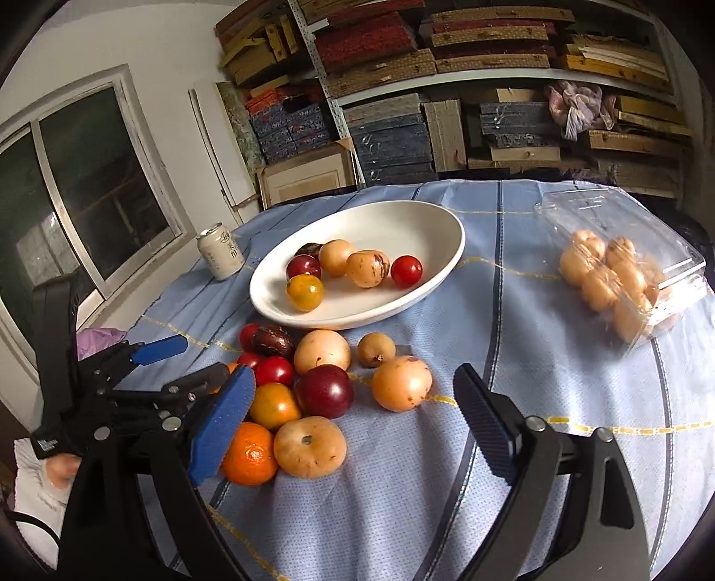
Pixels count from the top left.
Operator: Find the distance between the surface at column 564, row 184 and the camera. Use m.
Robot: 0.381m, roughly.
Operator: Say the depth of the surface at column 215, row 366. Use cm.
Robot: It's roughly 17.8cm from the lens.
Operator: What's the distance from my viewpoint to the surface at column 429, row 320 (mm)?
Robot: About 236mm from the camera.
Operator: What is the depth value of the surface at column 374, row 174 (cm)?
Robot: The camera is 137.1cm from the surface at column 374, row 174.
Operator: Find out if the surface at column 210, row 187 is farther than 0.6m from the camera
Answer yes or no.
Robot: yes
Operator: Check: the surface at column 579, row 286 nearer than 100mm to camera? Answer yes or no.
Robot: no
